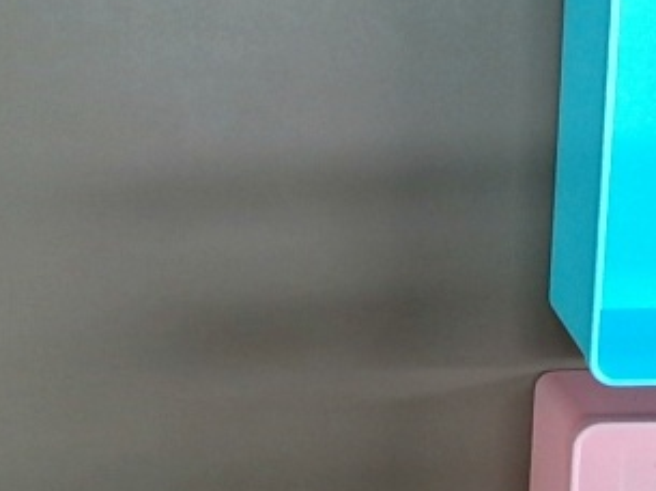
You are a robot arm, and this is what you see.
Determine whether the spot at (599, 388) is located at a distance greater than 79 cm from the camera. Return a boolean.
false

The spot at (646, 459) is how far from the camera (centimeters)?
approximately 58.5 cm

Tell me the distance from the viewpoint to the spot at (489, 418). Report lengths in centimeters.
approximately 57.1 cm

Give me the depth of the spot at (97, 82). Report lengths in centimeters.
approximately 50.3 cm

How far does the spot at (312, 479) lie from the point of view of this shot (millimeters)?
approximately 574 mm

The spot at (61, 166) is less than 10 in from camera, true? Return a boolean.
false

